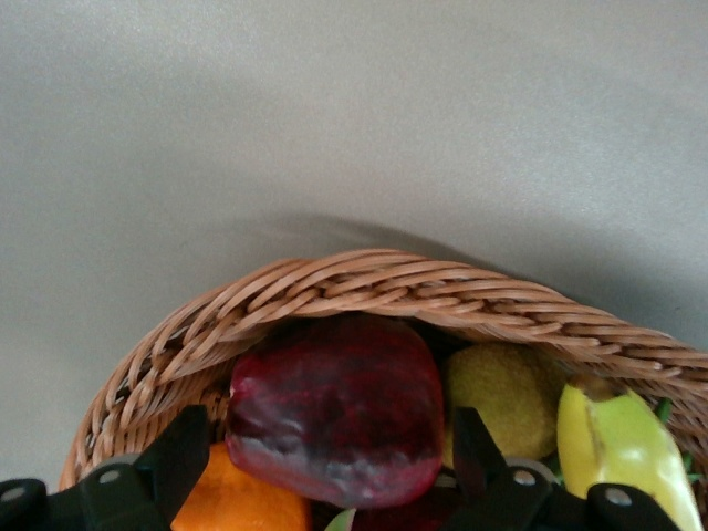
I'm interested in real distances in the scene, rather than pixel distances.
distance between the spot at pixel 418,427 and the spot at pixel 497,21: 157 millimeters
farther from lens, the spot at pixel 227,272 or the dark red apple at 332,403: The spot at pixel 227,272
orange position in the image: 239,498
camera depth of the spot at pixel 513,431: 153 millimeters
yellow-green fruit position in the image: 509,388
